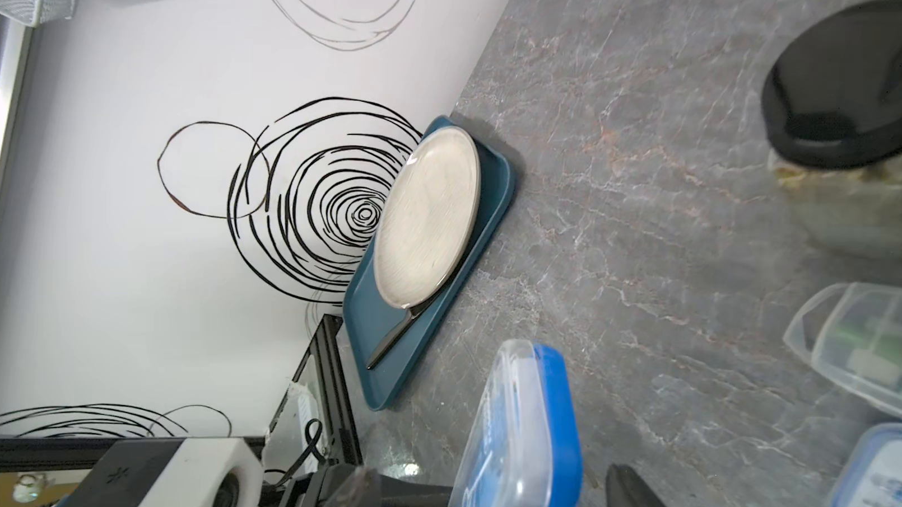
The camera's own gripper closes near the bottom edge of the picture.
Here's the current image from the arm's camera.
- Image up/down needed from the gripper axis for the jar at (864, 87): up
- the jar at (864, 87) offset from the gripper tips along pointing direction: 48mm
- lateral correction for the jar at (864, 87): right by 98mm
